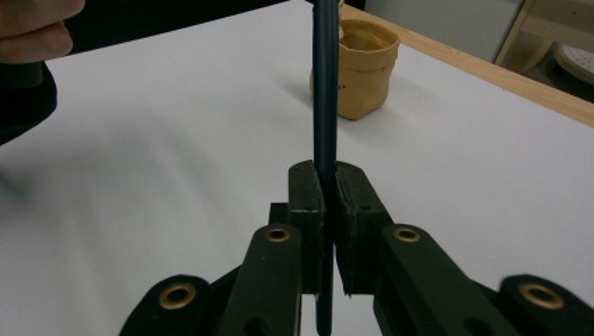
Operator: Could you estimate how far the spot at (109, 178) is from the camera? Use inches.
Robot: 10.4 in
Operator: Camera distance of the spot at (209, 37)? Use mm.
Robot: 476 mm
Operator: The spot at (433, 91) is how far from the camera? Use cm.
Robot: 35.9 cm
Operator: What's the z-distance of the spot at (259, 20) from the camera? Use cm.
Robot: 52.1 cm
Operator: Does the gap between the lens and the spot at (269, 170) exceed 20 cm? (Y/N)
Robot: Y
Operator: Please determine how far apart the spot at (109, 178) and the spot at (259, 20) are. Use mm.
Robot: 381 mm
